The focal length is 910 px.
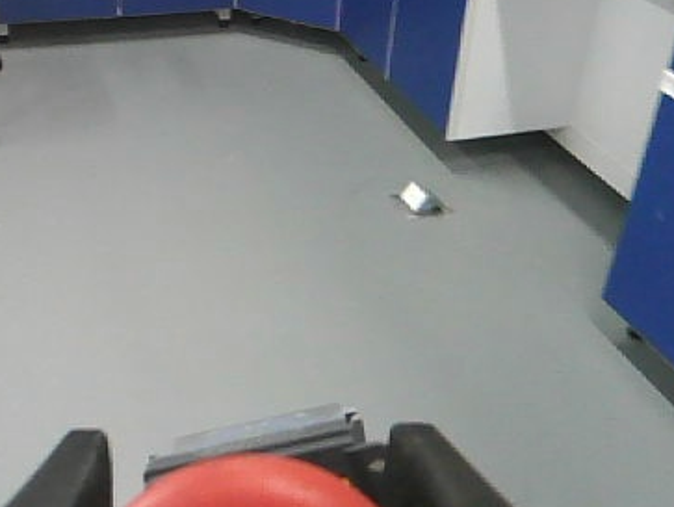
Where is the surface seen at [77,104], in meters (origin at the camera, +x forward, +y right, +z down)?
(2.562, -0.737, -0.423)

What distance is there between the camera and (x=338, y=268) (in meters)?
1.973

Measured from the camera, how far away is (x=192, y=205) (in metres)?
2.144

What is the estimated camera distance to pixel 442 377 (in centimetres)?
170.5

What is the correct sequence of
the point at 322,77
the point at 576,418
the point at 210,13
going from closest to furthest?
the point at 576,418
the point at 322,77
the point at 210,13

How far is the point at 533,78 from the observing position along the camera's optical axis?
2.358 m

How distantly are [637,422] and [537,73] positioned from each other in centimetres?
101.8

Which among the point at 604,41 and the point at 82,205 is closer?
the point at 82,205

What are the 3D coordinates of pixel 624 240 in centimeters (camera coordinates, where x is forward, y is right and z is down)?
(172.7, 51.8, -2.3)

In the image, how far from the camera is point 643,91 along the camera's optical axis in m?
2.179

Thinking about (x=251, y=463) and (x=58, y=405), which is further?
(x=58, y=405)

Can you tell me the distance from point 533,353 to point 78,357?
85.5cm

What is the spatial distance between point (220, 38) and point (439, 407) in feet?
6.012

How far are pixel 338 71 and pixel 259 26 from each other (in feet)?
1.503

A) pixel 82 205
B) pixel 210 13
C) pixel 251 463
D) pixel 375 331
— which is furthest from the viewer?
pixel 210 13

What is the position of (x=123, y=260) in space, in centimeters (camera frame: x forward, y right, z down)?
(192.8, -45.4, 1.6)

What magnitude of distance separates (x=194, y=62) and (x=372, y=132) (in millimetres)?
702

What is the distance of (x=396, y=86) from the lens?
261.9 cm

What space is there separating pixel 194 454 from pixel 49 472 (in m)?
0.086

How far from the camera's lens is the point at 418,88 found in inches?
98.13

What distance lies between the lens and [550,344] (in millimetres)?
1815

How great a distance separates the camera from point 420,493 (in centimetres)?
10.1

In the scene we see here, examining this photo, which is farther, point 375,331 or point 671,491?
point 375,331
